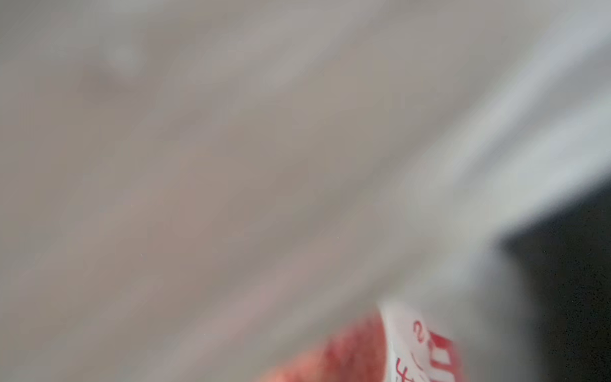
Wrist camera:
Q: Where along the depth axis is the spot at pixel [341, 337], counting from the camera, in inches?
A: The depth is 4.0 in.
Q: Could you check if the spot at pixel [289, 381] is closer to the camera than 2 in?
A: no
Q: How far from the camera would you say the spot at pixel [299, 377] is, in inches?
A: Roughly 3.8 in from the viewpoint.
Q: Where along the depth axis is the spot at pixel [315, 363], counting from the camera, in inches?
A: Approximately 3.9 in.
